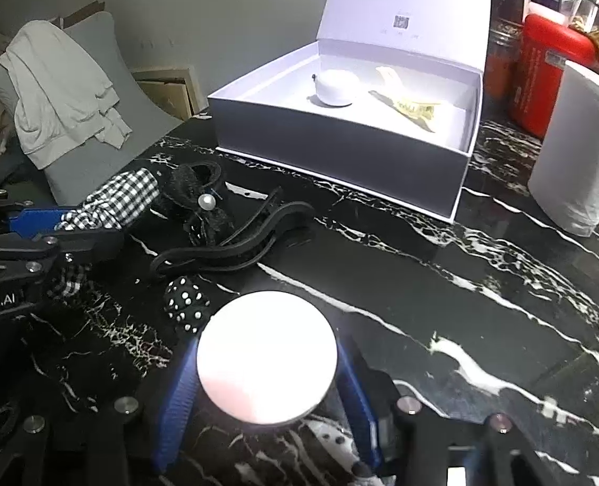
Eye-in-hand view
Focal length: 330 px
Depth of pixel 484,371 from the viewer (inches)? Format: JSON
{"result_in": 5.9}
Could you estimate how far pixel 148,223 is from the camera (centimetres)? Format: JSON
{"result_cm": 24.0}
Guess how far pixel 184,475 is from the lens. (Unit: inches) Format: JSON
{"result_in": 4.8}
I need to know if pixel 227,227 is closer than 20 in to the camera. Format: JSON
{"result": true}
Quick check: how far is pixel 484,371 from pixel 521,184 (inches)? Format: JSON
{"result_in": 7.7}
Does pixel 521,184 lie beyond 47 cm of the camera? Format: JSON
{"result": false}
